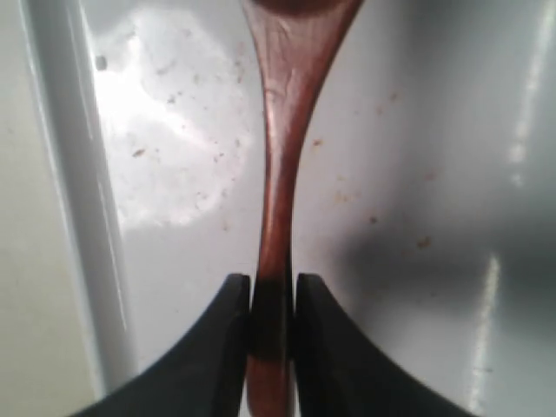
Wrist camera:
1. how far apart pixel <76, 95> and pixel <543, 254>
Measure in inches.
They're about 6.3 inches apart.
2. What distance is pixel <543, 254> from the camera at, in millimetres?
Its depth is about 119 millimetres.
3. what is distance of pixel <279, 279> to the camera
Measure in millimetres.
It's roughly 100 millimetres from the lens.
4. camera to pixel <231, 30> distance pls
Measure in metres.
Pixel <231, 30> sits about 0.131 metres away.
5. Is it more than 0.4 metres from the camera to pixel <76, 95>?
No.
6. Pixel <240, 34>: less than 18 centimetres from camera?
Yes.
